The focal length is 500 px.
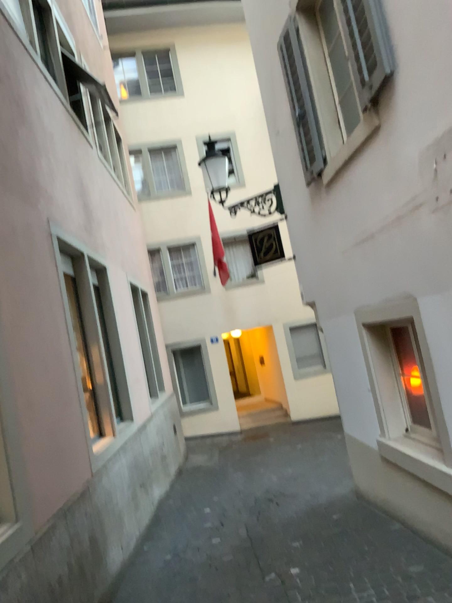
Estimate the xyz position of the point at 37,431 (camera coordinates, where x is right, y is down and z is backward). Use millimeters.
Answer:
(-1259, 914, -3387)

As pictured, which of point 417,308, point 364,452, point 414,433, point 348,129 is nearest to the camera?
point 417,308

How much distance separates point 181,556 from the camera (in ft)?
14.8

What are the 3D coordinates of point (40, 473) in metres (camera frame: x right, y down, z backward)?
(-1.20, 1.16, -3.28)

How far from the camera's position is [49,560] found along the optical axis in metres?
3.09

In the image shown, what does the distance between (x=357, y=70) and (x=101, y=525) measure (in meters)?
4.09

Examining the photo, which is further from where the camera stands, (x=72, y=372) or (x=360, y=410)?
(x=360, y=410)

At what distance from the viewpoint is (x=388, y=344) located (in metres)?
4.38

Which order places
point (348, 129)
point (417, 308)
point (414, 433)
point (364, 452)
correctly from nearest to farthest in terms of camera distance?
point (417, 308), point (414, 433), point (348, 129), point (364, 452)

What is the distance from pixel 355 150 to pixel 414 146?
963 mm

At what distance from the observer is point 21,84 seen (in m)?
4.48

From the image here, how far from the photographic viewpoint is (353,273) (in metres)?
4.47

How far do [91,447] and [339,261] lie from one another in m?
2.92

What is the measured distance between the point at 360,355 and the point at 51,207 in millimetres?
3174

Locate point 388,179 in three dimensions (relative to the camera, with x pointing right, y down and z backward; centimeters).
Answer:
(112, -79, -344)

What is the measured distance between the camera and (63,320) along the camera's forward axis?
4484 mm

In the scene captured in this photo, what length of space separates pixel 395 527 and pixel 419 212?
8.73ft

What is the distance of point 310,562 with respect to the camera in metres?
3.86

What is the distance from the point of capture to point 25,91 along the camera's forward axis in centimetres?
462

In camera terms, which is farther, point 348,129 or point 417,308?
point 348,129

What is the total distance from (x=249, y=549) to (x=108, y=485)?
139 centimetres

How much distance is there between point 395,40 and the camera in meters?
3.01
